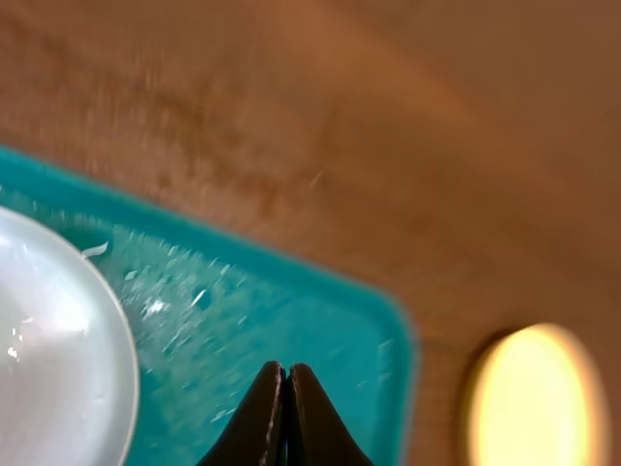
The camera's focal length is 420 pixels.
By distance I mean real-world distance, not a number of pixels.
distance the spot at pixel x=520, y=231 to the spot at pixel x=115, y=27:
41 cm
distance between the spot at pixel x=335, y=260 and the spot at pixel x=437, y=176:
14 cm
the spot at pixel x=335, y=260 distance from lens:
32 cm
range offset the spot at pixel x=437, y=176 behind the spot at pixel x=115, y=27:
14 cm
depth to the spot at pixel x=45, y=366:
20 cm
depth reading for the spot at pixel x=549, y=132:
50 cm
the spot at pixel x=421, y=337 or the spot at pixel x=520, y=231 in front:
the spot at pixel x=421, y=337
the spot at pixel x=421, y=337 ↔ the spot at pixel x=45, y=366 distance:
27 cm
